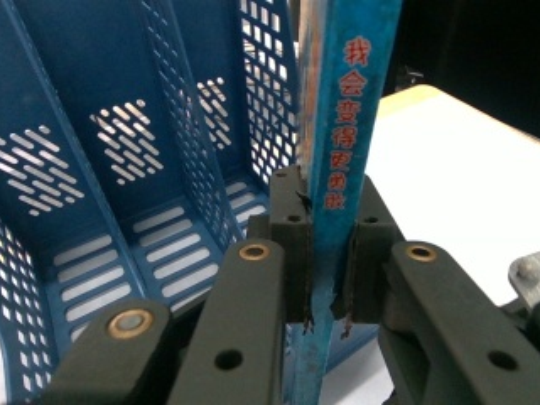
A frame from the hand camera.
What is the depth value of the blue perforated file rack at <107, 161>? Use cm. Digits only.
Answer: 37.2
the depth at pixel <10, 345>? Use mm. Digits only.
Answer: 248
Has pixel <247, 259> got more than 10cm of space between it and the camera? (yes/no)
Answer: no
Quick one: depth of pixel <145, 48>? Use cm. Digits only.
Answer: 32.3
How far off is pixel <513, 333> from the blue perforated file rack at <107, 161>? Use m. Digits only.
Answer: 0.380
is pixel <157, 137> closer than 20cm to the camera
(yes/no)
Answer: no
